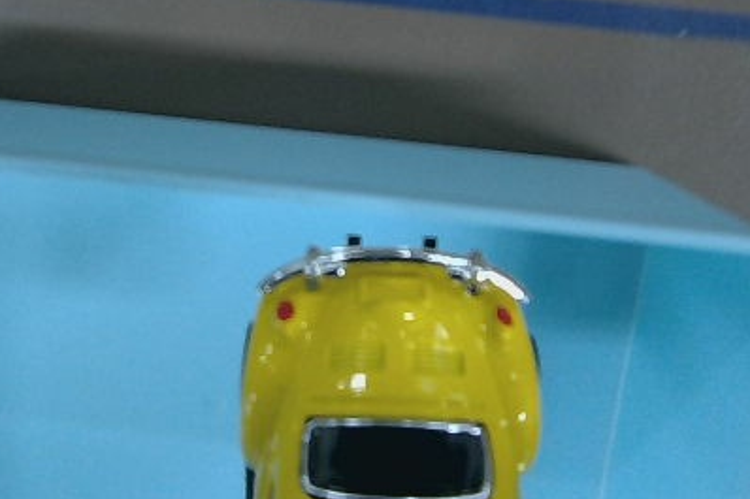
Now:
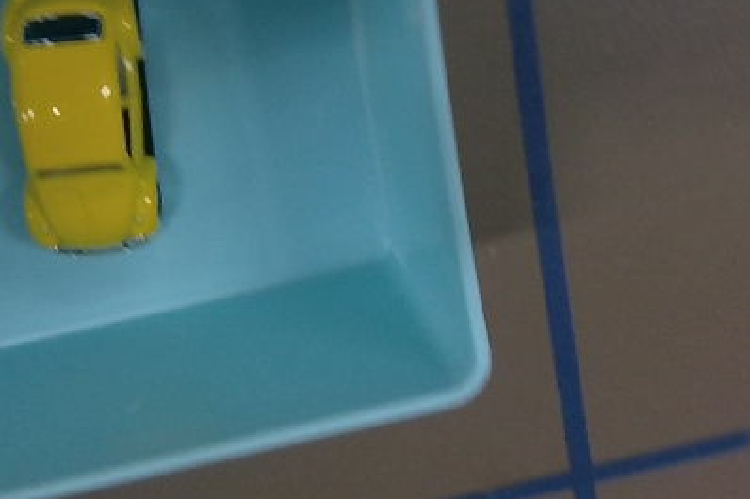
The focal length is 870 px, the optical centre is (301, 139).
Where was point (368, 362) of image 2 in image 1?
out of view
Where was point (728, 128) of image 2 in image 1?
out of view
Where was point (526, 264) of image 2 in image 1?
out of view
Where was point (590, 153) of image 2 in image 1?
out of view
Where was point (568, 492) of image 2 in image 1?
out of view
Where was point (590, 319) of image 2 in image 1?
out of view
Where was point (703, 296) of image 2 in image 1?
out of view
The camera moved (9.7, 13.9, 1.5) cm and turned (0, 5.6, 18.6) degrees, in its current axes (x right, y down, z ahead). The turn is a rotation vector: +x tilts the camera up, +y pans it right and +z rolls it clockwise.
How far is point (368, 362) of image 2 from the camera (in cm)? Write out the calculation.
In image 1: out of view, so can't triangulate
Depth by eye ~ 28.4 cm
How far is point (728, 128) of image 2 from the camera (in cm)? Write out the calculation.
In image 1: out of view, so can't triangulate
Depth by eye ~ 35.8 cm
